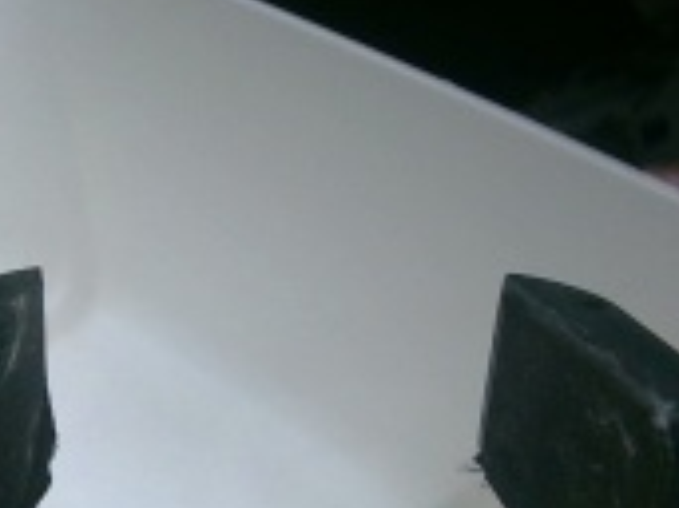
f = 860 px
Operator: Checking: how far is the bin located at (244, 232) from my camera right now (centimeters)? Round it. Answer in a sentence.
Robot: The bin located at (244, 232) appears at a camera distance of 31 cm.
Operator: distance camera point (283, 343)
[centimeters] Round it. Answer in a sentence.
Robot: The z-distance from the camera to point (283, 343) is 32 cm.
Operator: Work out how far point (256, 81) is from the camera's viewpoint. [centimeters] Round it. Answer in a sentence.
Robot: Along the camera's viewing axis, point (256, 81) is 29 cm out.
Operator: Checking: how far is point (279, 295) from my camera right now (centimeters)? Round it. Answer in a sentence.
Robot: As far as I can tell, point (279, 295) is 31 cm from the camera.
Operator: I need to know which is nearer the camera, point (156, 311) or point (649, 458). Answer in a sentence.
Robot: In the depth comparison of point (156, 311) and point (649, 458), the closer one is point (649, 458).
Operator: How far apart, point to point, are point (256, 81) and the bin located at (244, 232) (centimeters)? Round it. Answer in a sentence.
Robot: distance from point (256, 81) to the bin located at (244, 232) is roughly 5 cm
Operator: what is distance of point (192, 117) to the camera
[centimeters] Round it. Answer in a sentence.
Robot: The range from the camera to point (192, 117) is 31 cm.
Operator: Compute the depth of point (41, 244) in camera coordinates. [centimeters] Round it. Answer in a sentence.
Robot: Relative to the camera, point (41, 244) sits at a depth of 33 cm.
